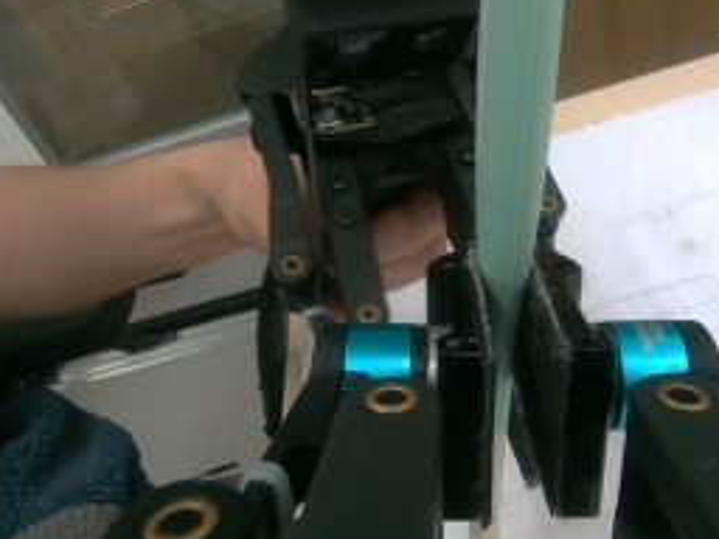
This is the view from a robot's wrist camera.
1. Estimate, in the real 3D scene, the distance from point (203,82) to the teal handle near (520,110). Round it. Say it as you would aloud.
two hundred seventy centimetres
2. Estimate, in the real 3D scene, the distance from point (380,99) to point (596,453). Round it. Say it as you would aloud.
twelve centimetres
3. Estimate, in the real 3D scene, the distance from point (464,388) to point (462,32). Round it. Say it as you would aloud.
eleven centimetres
